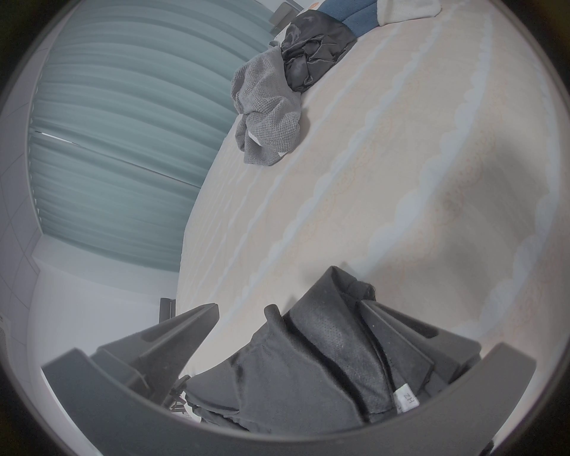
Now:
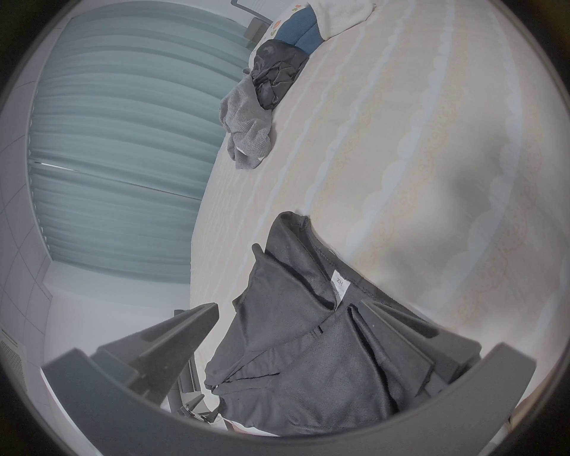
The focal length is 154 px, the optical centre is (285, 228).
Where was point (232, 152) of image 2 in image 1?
[241, 140]
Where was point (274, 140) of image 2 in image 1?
[306, 131]
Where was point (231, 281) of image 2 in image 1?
[224, 311]
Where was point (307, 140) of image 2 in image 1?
[373, 141]
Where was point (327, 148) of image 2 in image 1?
[419, 165]
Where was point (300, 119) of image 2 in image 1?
[356, 106]
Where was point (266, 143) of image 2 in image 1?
[294, 133]
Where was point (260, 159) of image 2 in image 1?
[281, 155]
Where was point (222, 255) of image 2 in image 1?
[215, 268]
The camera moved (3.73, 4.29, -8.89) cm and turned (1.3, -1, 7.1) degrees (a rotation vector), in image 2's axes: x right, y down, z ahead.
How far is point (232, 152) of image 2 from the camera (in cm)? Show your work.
In image 1: (241, 140)
Lens distortion: too large to triangulate
Estimated depth ≈ 41.7 cm
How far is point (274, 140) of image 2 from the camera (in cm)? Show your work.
In image 1: (306, 131)
Lens distortion: too large to triangulate
Estimated depth ≈ 28.3 cm
